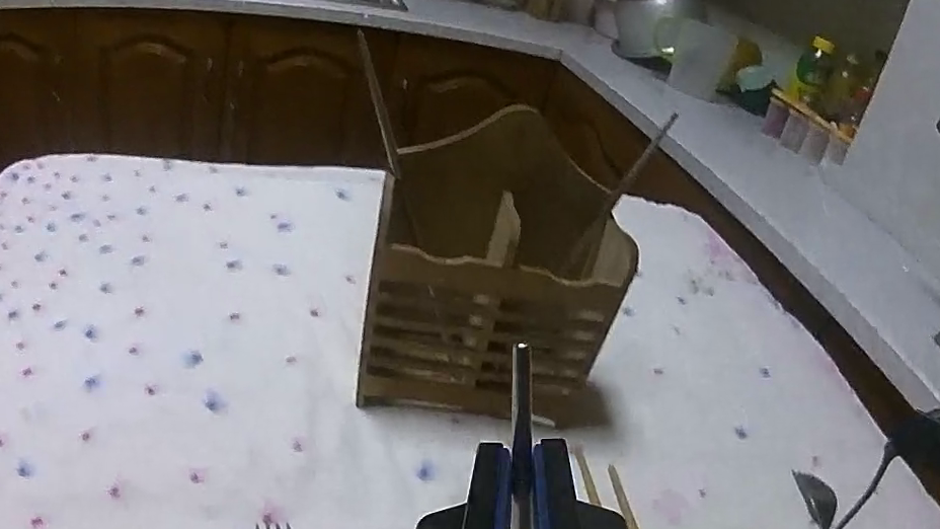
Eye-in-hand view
> Can you see a floral white cloth?
Yes
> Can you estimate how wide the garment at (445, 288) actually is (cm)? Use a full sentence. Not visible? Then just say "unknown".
unknown
